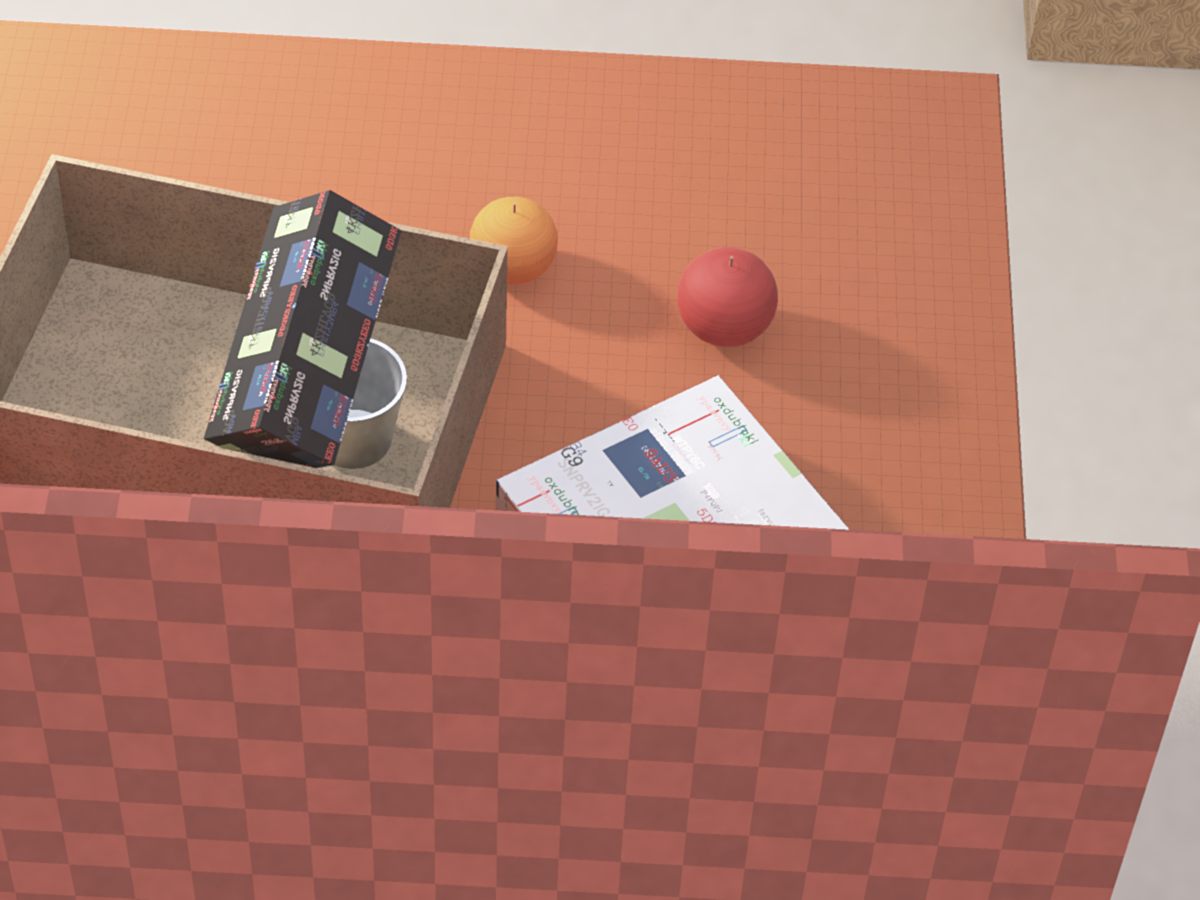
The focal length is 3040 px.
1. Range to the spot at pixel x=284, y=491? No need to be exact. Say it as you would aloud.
two hundred twenty-eight centimetres
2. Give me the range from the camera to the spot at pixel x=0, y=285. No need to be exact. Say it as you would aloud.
two hundred thirty-eight centimetres
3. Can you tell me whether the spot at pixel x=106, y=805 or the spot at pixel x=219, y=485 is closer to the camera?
the spot at pixel x=106, y=805
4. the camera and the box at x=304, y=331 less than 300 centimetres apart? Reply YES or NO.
YES
